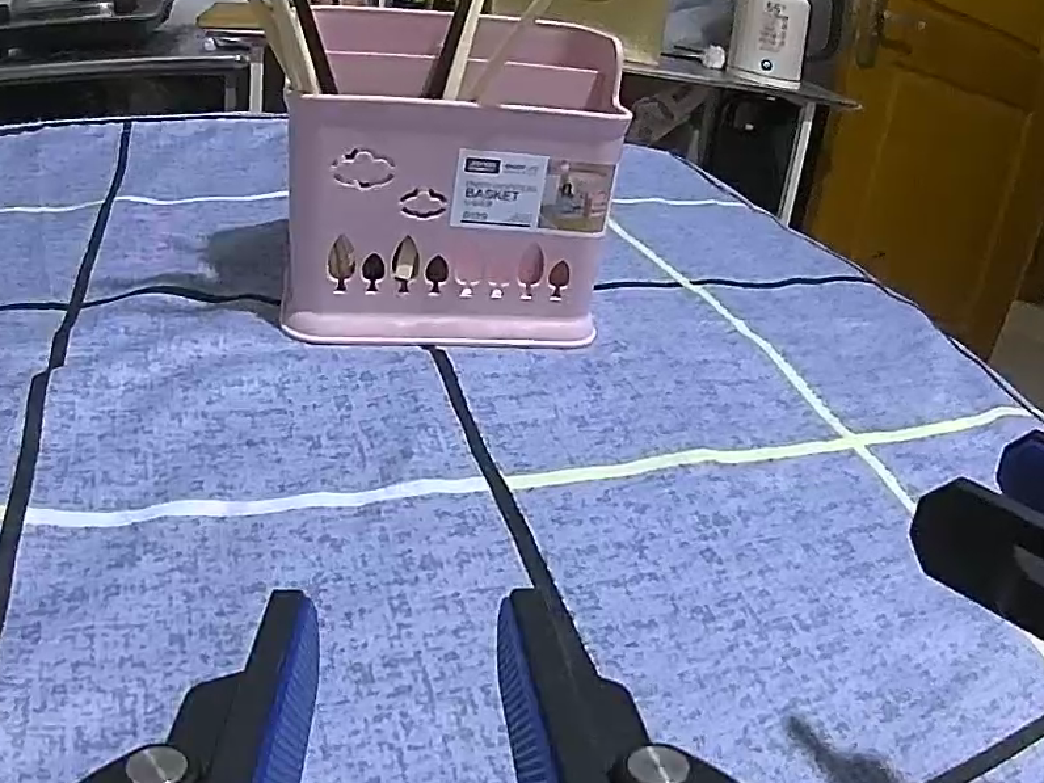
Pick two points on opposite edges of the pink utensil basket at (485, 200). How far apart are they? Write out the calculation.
True size ≈ 13.8 cm
Opposite edges: (289, 173), (612, 183)
Apparent size = √((612 − 289)² + (183 − 173)²) = 323 px
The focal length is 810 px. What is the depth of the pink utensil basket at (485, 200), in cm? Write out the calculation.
Distance = focal length × true size / apparent size = 810 × 13.8 / 323 = 34.6 cm
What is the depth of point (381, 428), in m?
0.30
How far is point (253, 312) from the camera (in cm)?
37.0
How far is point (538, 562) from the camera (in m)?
0.25
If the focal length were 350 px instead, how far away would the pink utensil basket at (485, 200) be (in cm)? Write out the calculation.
Distance = focal length × true size / apparent size = 350 × 13.8 / 323 = 15.0 cm
